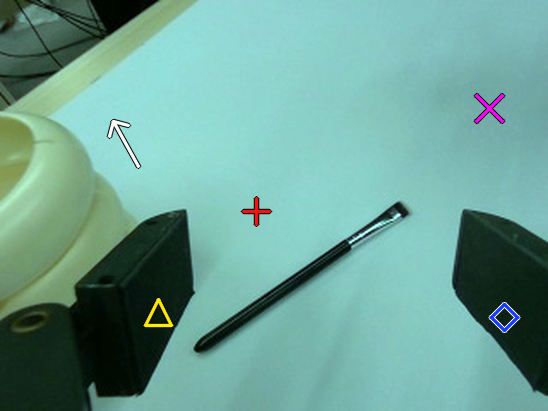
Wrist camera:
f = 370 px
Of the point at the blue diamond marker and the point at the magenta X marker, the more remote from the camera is the point at the magenta X marker.
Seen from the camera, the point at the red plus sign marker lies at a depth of 25.1 cm.
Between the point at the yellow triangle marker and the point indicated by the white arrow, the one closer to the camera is the point at the yellow triangle marker.
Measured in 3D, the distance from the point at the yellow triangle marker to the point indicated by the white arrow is 29.5 cm.
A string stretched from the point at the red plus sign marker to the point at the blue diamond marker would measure 18.4 cm.
